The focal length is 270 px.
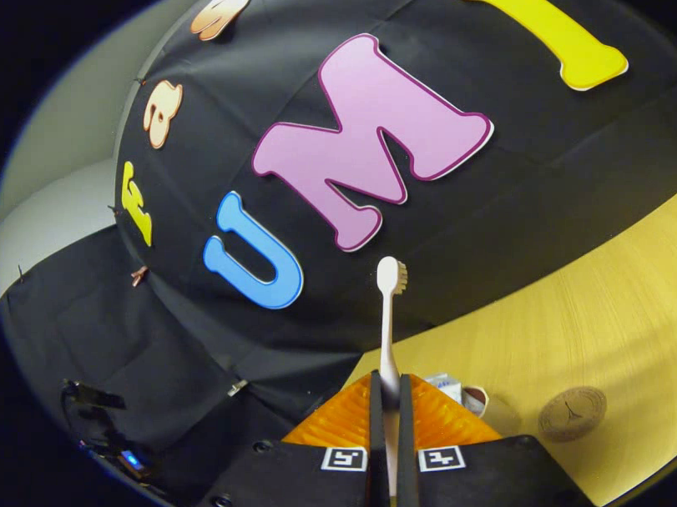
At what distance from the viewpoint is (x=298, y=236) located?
0.579 metres

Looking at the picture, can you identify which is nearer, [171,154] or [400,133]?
[400,133]

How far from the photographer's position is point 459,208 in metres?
0.418

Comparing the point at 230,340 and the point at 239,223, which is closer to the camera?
the point at 239,223

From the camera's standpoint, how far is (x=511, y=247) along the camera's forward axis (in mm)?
417

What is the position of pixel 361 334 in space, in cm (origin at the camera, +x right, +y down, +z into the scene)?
(6.1, 25.8, 71.8)

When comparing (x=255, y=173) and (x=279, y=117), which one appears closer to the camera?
(x=279, y=117)

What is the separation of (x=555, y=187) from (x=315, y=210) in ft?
1.463

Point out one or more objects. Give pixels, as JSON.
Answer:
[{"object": "toothbrush", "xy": [388, 318]}]

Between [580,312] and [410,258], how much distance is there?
341 millimetres

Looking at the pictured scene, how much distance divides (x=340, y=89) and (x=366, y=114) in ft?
0.232

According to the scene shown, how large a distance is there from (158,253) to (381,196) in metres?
0.900

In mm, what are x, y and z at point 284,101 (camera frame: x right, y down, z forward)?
(-111, -316, 414)

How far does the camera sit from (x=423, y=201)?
1.429ft

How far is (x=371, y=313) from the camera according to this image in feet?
2.135

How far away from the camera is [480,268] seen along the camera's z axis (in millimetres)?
470

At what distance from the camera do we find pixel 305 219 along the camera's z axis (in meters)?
0.546

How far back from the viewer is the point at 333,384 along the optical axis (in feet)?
2.973
